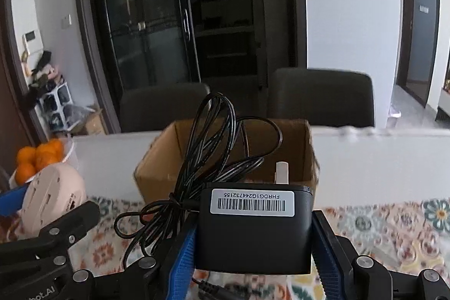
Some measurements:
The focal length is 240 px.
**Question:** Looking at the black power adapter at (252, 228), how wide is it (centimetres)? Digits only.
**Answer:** 5.0

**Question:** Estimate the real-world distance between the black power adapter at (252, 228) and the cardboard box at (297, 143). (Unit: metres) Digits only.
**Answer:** 0.299

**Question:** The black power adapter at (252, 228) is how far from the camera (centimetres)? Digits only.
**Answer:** 9.9

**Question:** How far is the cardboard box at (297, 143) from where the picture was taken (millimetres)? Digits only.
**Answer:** 385

